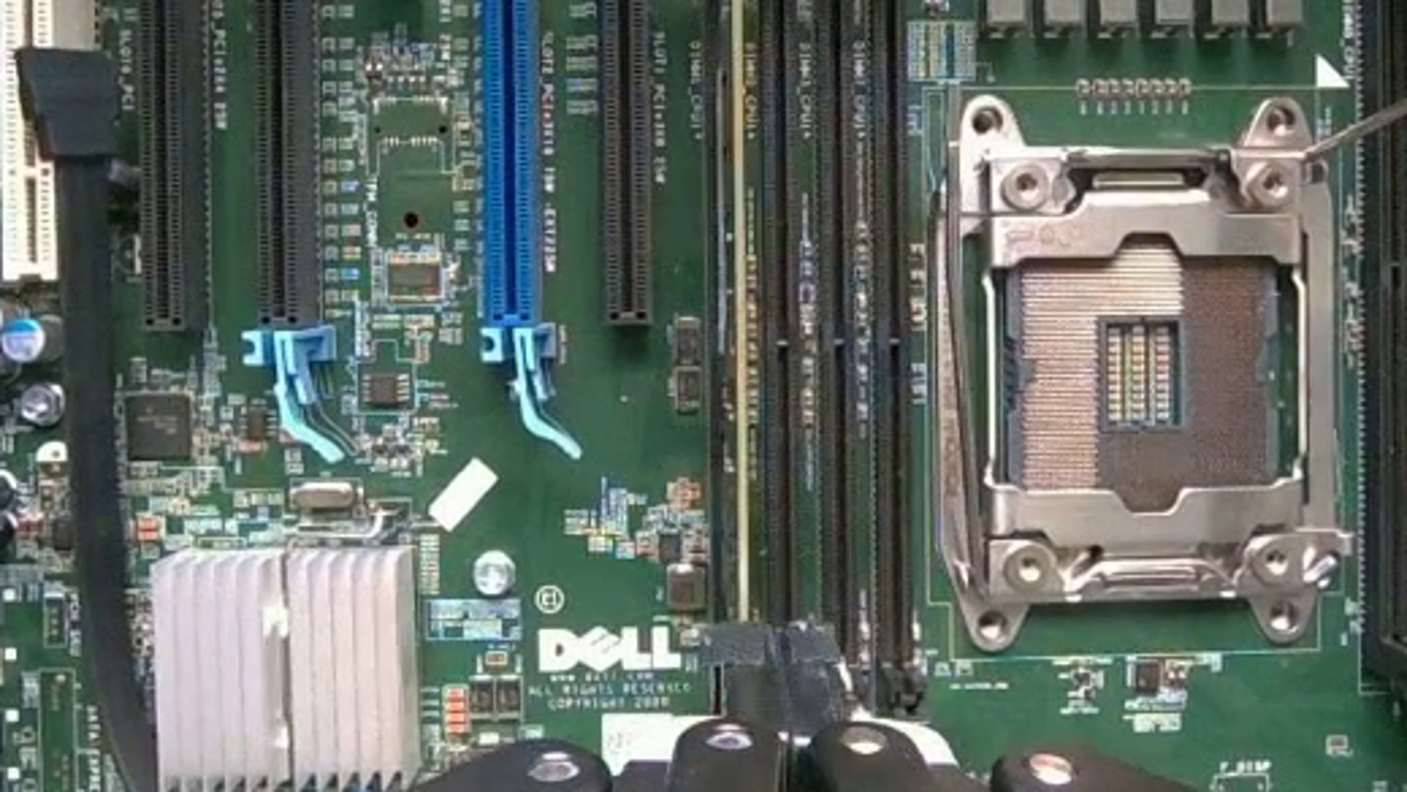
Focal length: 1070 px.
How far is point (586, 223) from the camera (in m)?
0.198
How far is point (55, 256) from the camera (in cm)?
18.1
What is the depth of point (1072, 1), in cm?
19.4
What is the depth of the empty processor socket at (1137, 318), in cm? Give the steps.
Actual span: about 8.4 cm
Edge pixels: (1133, 149), (1146, 601)
Apparent span = sqrt((1146 - 1133)^2 + (601 - 149)^2) = 452 px
Distance from the camera = focal length * actual span / apparent span = 1070 * 8.4 / 452 = 19.9 cm
